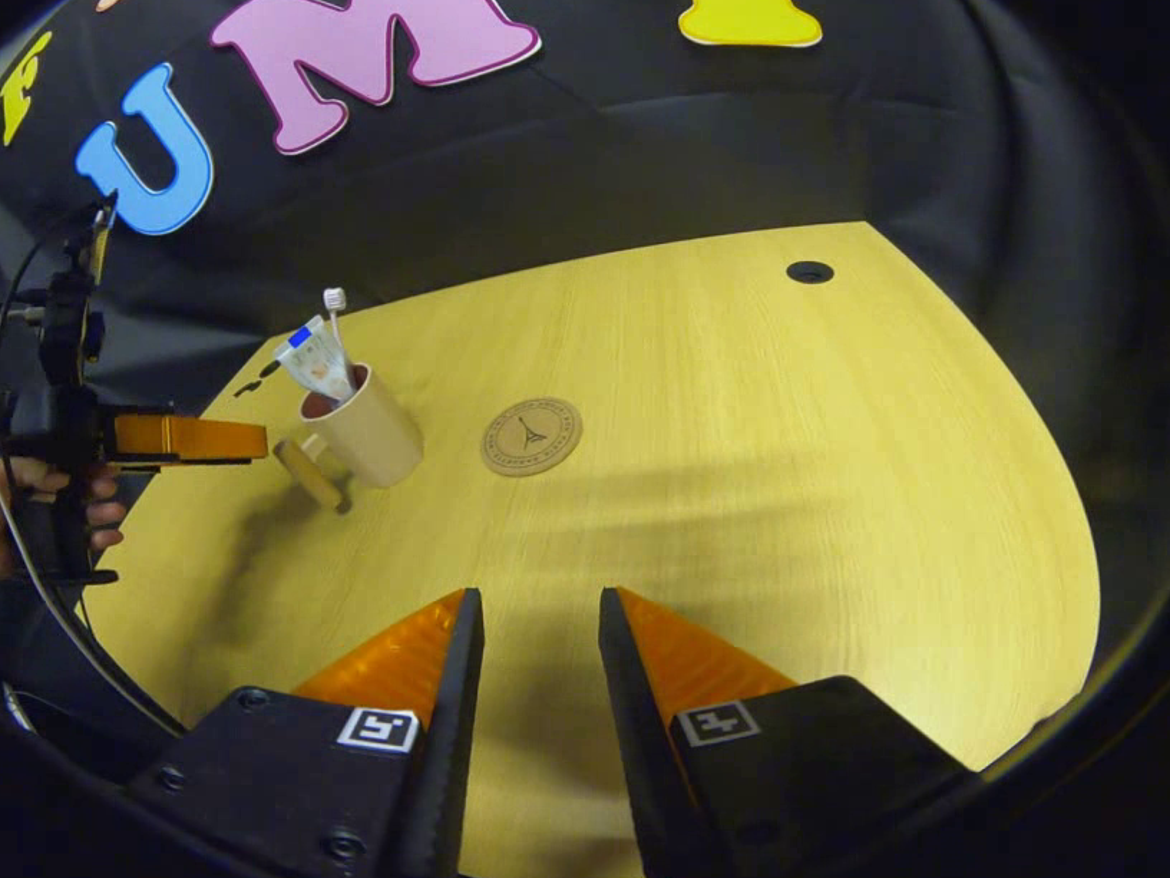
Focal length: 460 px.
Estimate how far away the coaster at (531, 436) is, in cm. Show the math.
Actual size ~ 9.1 cm
Opposite edges: (485, 460), (579, 413)
Apparent size = sqrt((579 - 485)**2 + (460 - 413)**2) = 105 px
Depth = focal length * actual size / apparent size = 460 * 9.1 / 105 = 39.9 cm
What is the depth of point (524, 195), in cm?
54.4
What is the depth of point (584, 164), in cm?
49.3
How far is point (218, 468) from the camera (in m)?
0.56
